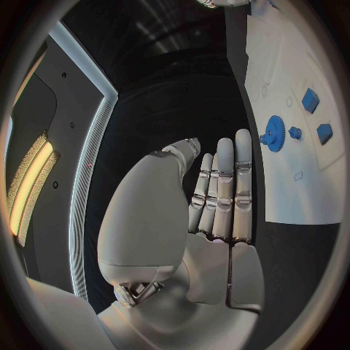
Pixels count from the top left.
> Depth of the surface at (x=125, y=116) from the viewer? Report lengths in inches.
43.4 inches.
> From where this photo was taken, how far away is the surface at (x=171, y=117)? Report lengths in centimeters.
83.3 centimeters.
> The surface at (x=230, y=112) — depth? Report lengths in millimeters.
665 millimeters.
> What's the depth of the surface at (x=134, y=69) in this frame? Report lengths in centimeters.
109.3 centimeters.
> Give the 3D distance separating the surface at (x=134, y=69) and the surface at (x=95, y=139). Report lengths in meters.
1.035 meters.
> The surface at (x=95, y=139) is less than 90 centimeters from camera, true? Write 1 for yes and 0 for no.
0
